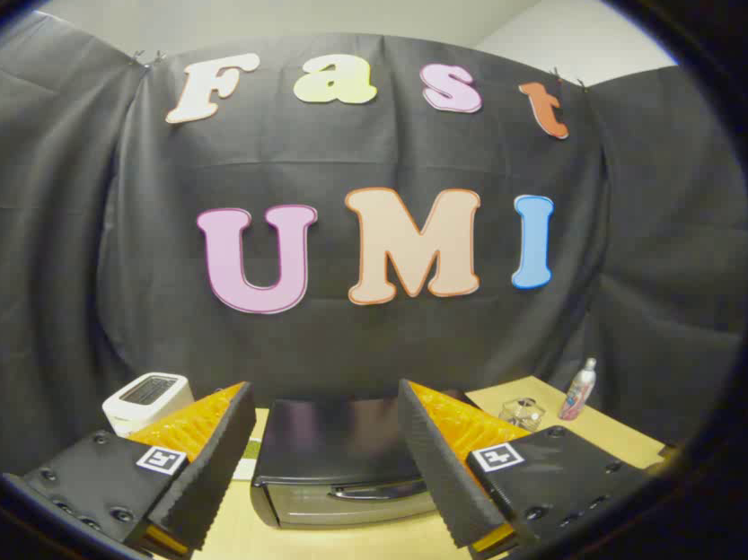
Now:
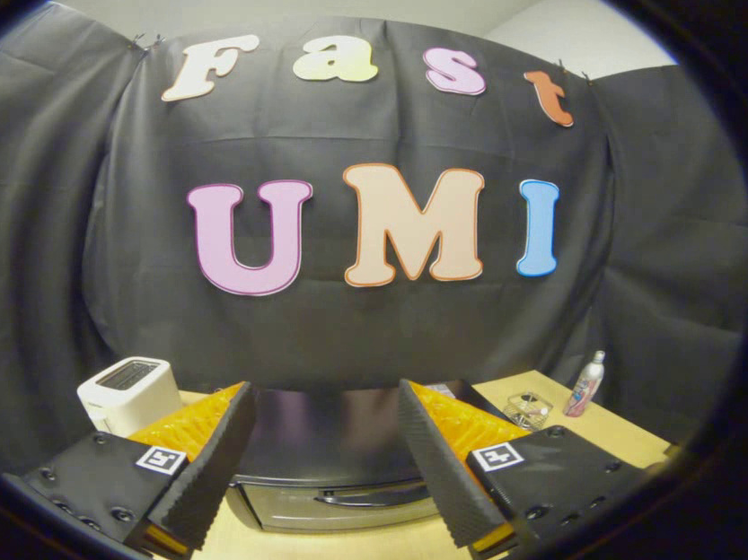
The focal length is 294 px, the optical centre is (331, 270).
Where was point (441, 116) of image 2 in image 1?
[438, 135]
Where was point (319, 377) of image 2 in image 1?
[326, 387]
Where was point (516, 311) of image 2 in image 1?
[513, 321]
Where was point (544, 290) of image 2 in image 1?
[539, 300]
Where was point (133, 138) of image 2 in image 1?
[140, 160]
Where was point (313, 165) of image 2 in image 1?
[317, 189]
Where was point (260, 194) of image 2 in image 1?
[267, 218]
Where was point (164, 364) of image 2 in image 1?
[182, 379]
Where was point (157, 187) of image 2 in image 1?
[166, 209]
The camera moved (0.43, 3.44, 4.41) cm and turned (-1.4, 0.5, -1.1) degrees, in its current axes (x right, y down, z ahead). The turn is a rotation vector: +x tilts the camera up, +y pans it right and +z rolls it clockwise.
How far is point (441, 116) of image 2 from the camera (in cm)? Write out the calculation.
Match in image 1: (438, 135)
Lens distortion: too large to triangulate
Estimated depth ≈ 61.6 cm
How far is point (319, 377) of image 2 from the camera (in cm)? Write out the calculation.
Match in image 1: (326, 387)
Lens distortion: too large to triangulate
Estimated depth ≈ 67.8 cm
